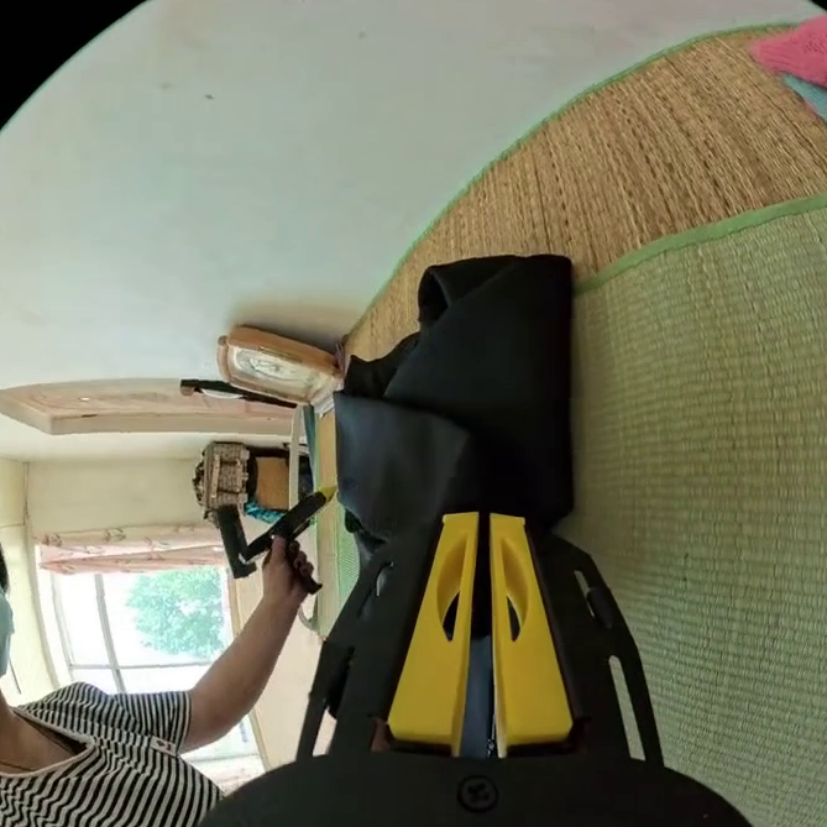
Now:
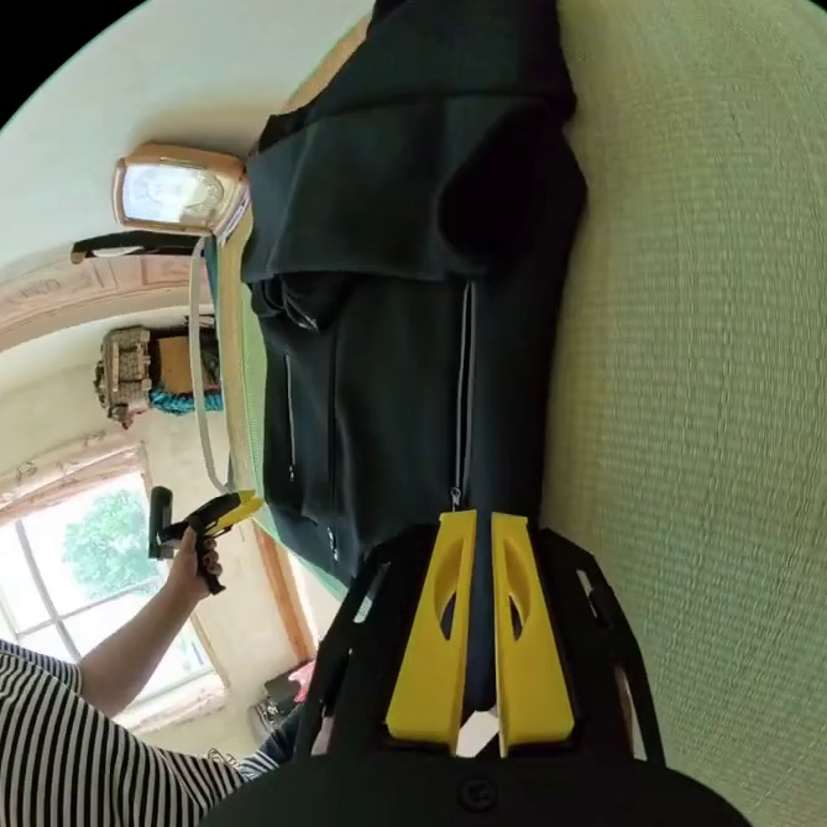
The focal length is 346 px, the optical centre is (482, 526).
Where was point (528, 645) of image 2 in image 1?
on the gripper
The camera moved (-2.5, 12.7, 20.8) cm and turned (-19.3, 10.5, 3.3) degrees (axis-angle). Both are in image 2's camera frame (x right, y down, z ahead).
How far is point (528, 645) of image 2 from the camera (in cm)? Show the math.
Match in image 1: it moves with the camera, so can't triangulate
Estimated depth: about 7.6 cm
